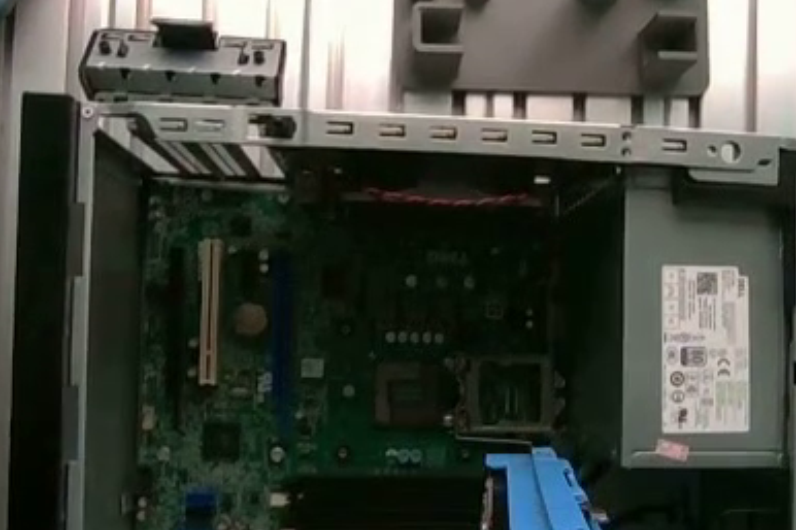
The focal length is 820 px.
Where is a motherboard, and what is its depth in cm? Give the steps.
Pixel: (345, 341)
Edge pixels: (141, 383), (562, 394)
Apparent size = √((562 - 141)² + (394 - 383)²) = 421 px
Real size ≈ 25.0 cm
Depth = focal length × real size / apparent size = 820 × 25.0 / 421 = 48.7 cm
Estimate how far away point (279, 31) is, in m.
0.515
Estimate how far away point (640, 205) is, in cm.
37.8
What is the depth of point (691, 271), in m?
0.381
